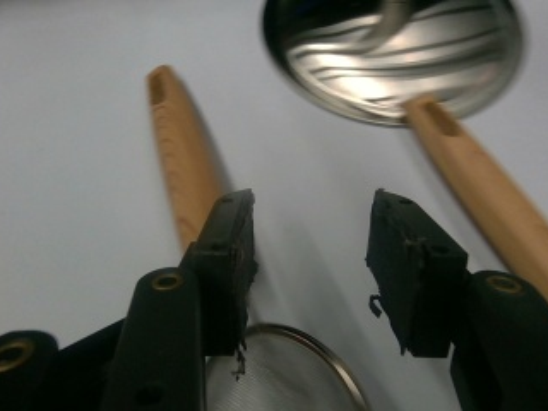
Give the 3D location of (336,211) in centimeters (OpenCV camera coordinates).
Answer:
(2.8, 0.3, 16.8)

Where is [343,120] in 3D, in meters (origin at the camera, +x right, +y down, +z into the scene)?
(0.035, -0.043, 0.188)

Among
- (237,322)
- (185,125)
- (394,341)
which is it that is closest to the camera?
(237,322)

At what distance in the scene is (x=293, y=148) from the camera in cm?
18.3

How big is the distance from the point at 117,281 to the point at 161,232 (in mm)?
28

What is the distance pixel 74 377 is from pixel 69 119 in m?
0.17

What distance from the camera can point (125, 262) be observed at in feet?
0.53

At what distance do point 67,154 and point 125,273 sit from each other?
72mm

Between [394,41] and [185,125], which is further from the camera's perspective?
[394,41]

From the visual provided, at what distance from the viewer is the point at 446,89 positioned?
0.19 meters

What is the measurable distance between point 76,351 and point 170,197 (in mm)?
97

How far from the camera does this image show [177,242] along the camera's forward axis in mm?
165

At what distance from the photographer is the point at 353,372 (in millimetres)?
141

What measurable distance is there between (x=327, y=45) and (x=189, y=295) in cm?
18.0

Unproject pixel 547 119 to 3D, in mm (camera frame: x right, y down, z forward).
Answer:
(138, -44, 185)

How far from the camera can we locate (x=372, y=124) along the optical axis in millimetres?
186

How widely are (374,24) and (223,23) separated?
88mm

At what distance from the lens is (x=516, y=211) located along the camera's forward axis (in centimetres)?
14.5

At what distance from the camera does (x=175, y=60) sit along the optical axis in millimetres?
209

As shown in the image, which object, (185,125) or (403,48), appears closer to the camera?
(185,125)

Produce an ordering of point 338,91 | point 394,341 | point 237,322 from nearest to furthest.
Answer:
point 237,322
point 394,341
point 338,91

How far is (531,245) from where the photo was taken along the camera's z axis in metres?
0.14
